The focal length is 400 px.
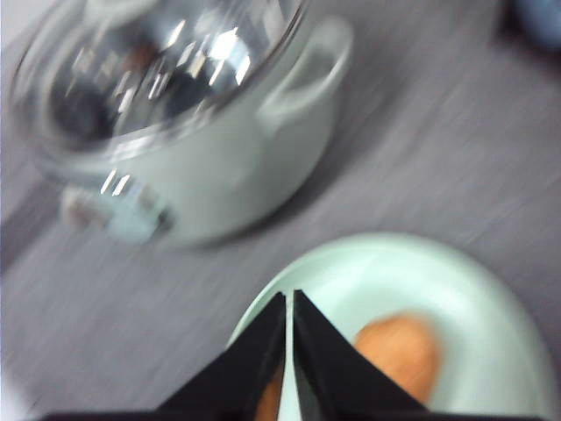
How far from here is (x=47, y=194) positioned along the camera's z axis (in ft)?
1.49

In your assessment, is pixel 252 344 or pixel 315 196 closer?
pixel 252 344

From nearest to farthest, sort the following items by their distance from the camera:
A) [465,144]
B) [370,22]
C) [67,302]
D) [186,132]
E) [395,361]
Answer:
1. [395,361]
2. [186,132]
3. [465,144]
4. [67,302]
5. [370,22]

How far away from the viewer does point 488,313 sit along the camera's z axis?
0.26 meters

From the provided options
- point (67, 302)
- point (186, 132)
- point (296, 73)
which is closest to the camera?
point (186, 132)

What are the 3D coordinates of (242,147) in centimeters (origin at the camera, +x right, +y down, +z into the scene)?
(-3.1, -4.1, 26.5)

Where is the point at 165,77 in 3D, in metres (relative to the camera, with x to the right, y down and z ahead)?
(-0.129, -0.139, 0.419)

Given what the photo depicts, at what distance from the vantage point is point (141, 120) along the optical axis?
406 mm

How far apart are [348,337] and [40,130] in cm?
26.9

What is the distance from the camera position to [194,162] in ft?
0.84

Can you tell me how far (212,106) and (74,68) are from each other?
0.20 metres

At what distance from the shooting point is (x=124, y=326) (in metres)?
0.34

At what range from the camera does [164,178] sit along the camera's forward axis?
10.26 inches

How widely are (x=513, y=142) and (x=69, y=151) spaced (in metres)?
0.34

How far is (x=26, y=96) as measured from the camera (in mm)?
311

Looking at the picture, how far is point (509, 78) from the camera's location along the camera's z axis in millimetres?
363

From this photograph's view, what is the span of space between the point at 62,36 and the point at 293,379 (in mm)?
348

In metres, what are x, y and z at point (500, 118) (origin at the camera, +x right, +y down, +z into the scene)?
(0.183, -0.078, 0.345)

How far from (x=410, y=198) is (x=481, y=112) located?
0.11 m

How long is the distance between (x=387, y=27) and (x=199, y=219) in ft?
1.02

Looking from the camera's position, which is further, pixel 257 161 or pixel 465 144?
pixel 465 144

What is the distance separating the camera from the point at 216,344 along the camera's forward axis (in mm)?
310
